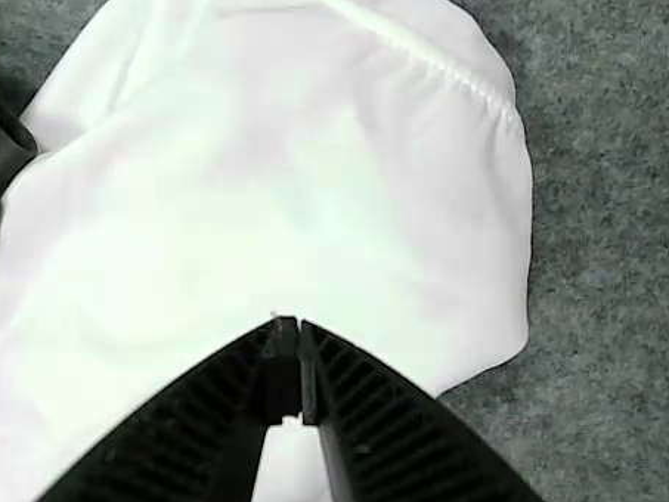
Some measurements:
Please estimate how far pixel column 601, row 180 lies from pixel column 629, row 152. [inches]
0.5in
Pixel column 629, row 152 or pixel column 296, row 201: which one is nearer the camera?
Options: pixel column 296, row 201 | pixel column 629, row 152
pixel column 296, row 201
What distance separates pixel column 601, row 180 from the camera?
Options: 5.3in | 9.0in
9.0in
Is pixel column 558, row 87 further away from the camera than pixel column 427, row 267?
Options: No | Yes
Yes
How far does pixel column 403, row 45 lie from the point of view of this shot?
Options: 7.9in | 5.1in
7.9in
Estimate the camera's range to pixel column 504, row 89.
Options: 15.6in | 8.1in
8.1in
